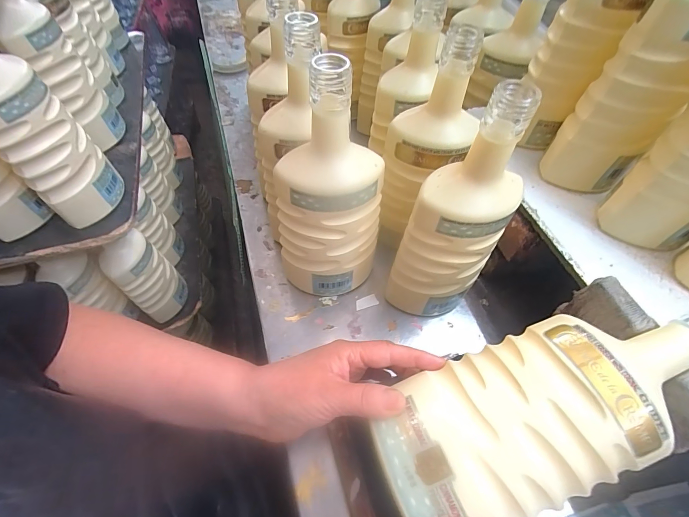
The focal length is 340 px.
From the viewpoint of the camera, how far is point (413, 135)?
0.328 metres

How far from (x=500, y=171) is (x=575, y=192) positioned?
165 mm

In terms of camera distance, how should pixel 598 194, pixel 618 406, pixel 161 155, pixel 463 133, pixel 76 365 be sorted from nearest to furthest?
pixel 618 406 → pixel 76 365 → pixel 463 133 → pixel 598 194 → pixel 161 155

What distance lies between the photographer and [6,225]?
1.339 feet

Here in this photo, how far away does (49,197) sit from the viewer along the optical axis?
39.1cm

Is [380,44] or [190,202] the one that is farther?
[190,202]

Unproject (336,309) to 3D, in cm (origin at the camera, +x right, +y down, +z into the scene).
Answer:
(-1.0, 6.2, 40.7)

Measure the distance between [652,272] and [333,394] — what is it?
30.5 cm

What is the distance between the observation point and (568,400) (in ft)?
0.676

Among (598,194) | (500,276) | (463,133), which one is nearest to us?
(463,133)

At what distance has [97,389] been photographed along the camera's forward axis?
267 mm

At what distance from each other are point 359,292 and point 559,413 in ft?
0.808

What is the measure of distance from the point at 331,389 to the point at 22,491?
6.70 inches

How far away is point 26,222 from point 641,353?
2.089 ft

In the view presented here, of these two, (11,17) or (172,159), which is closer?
(11,17)

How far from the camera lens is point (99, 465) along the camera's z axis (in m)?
0.204

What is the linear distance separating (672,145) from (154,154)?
0.800 metres

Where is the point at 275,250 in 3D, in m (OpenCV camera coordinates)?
(-0.092, -0.011, 0.451)

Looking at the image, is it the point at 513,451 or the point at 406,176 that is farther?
the point at 406,176

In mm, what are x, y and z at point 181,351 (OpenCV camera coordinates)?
(-138, 79, 286)

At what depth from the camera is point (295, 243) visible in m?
0.346

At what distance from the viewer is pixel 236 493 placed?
31.0cm

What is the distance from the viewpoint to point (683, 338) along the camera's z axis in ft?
0.737
